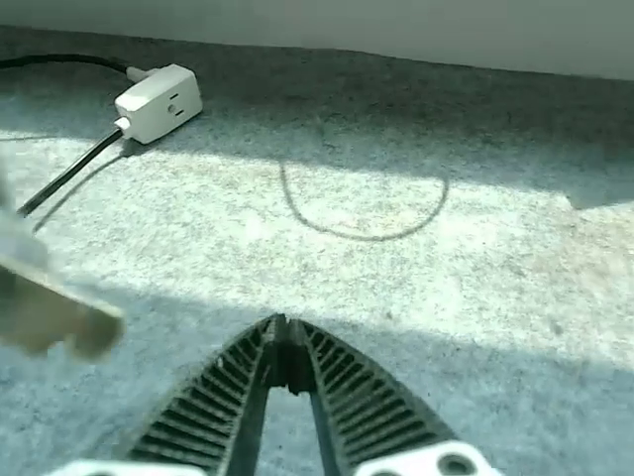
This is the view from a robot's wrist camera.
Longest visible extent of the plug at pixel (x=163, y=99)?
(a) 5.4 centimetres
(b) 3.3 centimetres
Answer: a
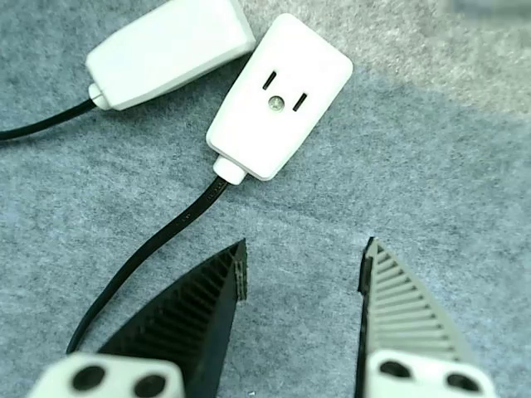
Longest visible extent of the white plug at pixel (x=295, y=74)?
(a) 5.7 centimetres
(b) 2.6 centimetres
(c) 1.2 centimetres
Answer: a
